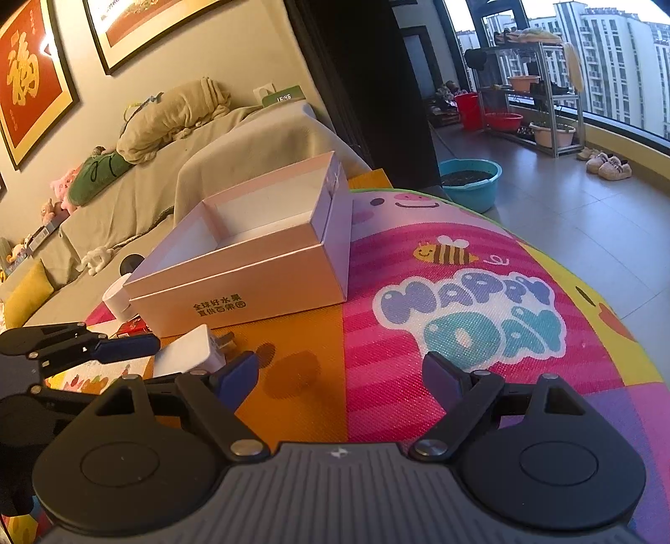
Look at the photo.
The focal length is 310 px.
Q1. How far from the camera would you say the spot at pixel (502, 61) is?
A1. 179.2 cm or so.

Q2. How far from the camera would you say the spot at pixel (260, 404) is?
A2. 17.9 cm or so.

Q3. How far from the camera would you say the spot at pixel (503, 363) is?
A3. 15.1 cm or so.

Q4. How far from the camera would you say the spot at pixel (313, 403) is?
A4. 16.8 cm or so.

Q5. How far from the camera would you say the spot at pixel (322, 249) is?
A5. 20.6 cm or so.

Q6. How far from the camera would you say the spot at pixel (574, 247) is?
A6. 93.4 cm or so.

